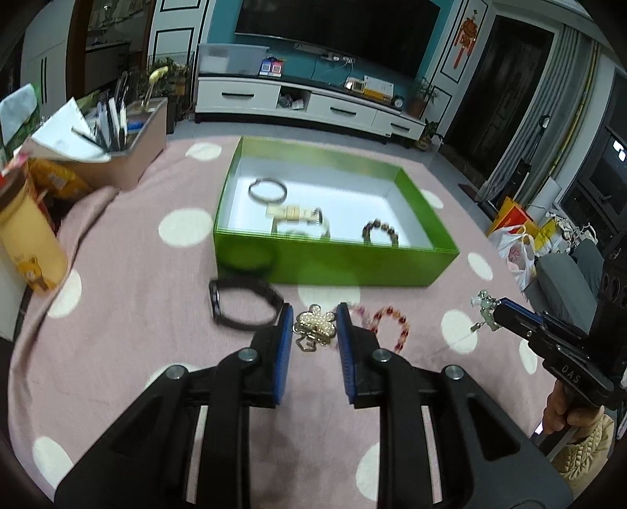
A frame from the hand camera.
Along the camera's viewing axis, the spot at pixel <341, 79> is 174.3 centimetres out.
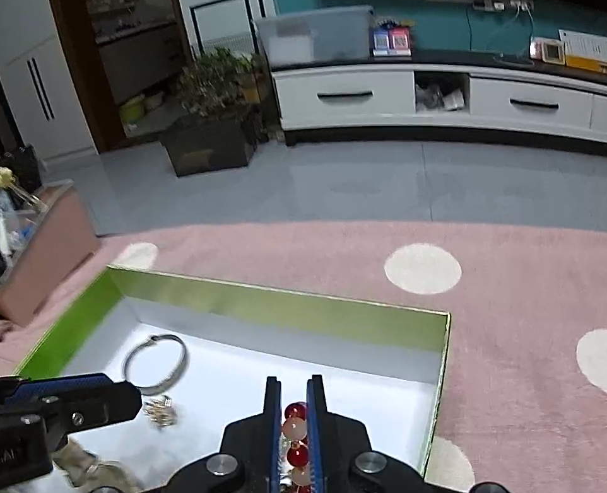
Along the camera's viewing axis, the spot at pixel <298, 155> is 171.7 centimetres out.
